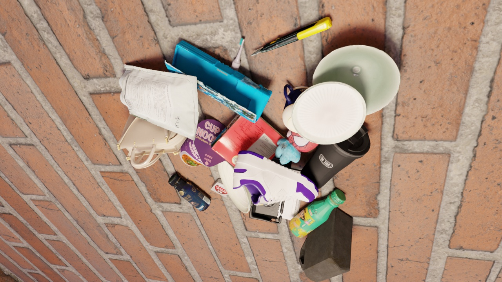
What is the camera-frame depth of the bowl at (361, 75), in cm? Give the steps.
Edge pixels: (325, 56), (395, 95)
Real size parallel to the image plane ≈ 16.8 cm
Size in pixels = √((395 - 325)² + (95 - 56)²) = 80 px
Focal length ≈ 360 px
Distance from the camera = focal length × real size / size in pixels = 360 × 16.8 / 80 = 75.6 cm
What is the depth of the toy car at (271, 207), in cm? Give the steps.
Edge pixels: (277, 158), (264, 220)
Real size parallel to the image plane ≈ 18.1 cm
Size in pixels = √((277 - 264)² + (220 - 158)²) = 63 px
Distance from the camera = focal length × real size / size in pixels = 360 × 18.1 / 63 = 103.4 cm
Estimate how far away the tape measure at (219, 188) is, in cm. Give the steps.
Edge pixels: (212, 186), (227, 194)
Real size parallel to the image plane ≈ 5.8 cm
Size in pixels = √((227 - 212)² + (194 - 186)²) = 17 px
Distance from the camera = focal length × real size / size in pixels = 360 × 5.8 / 17 = 122.8 cm
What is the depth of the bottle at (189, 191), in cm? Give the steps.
Edge pixels: (171, 176), (208, 207)
Real size parallel to the image plane ≈ 16.1 cm
Size in pixels = √((208 - 171)² + (207 - 176)²) = 48 px
Distance from the camera = focal length × real size / size in pixels = 360 × 16.1 / 48 = 120.8 cm
